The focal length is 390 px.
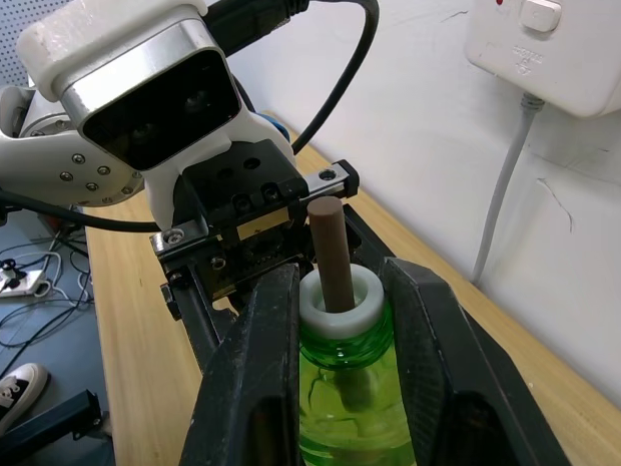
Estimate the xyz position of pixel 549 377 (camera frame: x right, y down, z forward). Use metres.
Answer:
(0.167, 0.101, 0.270)

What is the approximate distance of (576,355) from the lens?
276 mm

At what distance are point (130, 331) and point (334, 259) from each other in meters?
0.32

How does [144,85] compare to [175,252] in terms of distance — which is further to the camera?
[175,252]

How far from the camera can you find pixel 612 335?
0.816 ft

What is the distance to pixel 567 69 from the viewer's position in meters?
0.17

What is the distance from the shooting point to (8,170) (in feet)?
0.54

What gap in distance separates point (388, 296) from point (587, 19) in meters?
0.15

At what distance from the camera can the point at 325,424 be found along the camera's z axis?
0.10m

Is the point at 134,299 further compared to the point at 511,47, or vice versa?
the point at 134,299

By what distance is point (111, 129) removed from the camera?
99mm

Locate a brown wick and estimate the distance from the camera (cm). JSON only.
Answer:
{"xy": [330, 245], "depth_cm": 8.3}

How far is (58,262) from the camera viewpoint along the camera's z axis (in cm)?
116.6

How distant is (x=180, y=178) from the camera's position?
0.450 ft

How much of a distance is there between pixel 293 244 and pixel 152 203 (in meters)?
0.06

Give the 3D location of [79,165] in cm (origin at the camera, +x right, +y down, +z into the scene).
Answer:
(-10.2, -3.0, 17.1)

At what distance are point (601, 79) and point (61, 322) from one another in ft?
3.92

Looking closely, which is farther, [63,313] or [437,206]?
[63,313]
